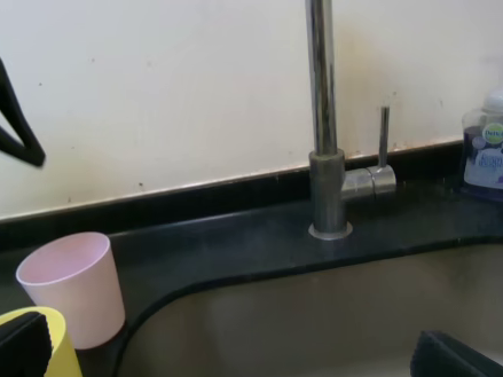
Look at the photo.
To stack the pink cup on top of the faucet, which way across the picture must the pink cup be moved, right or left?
Right

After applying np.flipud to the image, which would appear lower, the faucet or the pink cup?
The faucet

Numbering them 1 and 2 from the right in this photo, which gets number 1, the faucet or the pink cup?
The faucet

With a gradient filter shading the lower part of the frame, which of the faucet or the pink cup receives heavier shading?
The pink cup

